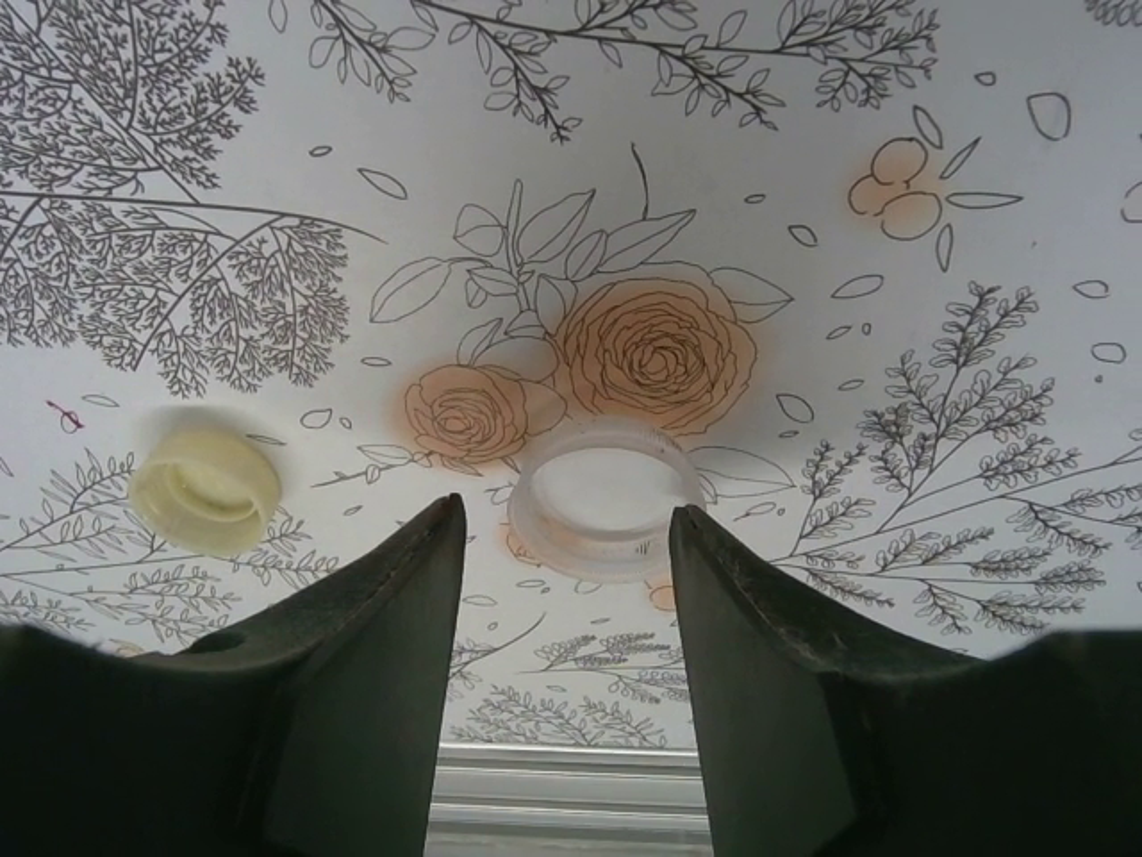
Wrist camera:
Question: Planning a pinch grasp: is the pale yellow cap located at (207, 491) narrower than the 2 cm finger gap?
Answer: no

